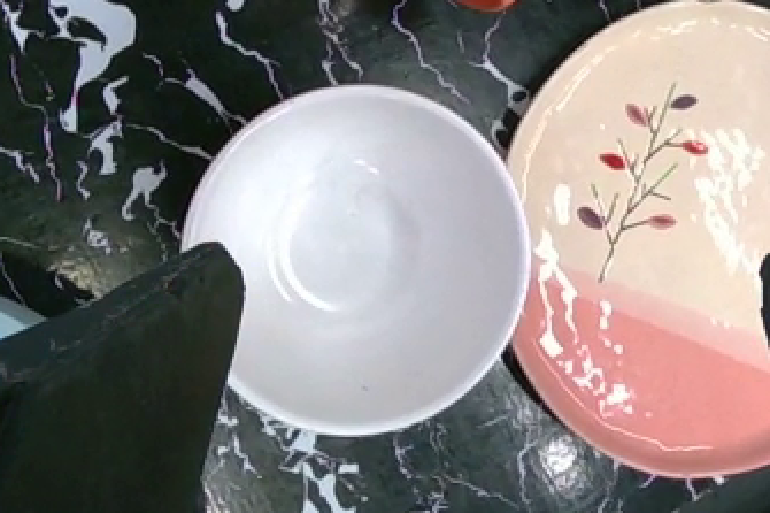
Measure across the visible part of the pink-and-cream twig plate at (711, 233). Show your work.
Physical size ≈ 20.8 cm
Opposite edges: (705, 2), (717, 476)
Apparent size = √((717 − 705)² + (476 − 2)²) = 474 px
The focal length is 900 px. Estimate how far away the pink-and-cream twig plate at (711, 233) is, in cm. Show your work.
Distance from the camera = focal length × physical size / apparent size = 900 × 20.8 / 474 = 39.5 cm
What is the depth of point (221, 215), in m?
0.296
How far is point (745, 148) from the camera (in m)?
0.407
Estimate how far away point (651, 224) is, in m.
0.391
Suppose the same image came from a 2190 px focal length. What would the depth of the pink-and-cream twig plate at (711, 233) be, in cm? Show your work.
Distance from the camera = focal length × physical size / apparent size = 2190 × 20.8 / 474 = 96.1 cm
